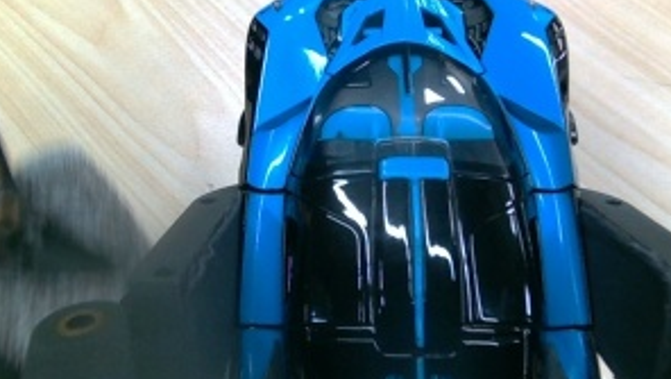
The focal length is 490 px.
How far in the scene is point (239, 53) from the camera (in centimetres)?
22.7

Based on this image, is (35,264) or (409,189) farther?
(35,264)

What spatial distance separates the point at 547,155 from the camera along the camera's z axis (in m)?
0.080

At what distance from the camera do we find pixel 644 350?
0.066 meters

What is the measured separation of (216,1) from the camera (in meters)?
0.239

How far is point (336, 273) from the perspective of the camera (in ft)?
0.255

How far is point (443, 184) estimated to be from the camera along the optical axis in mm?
77

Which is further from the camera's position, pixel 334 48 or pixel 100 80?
pixel 100 80

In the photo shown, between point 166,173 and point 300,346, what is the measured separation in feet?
0.483

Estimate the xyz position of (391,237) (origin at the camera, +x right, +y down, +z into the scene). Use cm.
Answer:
(0.9, 0.7, 7.6)

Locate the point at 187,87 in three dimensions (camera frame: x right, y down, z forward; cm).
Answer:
(-6.6, -4.5, 22.2)

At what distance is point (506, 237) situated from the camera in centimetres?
7.8

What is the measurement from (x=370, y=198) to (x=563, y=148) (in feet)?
0.111

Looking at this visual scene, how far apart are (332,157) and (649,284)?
1.99 inches

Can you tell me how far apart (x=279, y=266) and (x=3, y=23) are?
0.241 meters

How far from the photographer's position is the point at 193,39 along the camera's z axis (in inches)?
9.12

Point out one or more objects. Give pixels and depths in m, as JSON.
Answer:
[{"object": "glossy blue toy car", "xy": [413, 146], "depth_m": 0.081}]
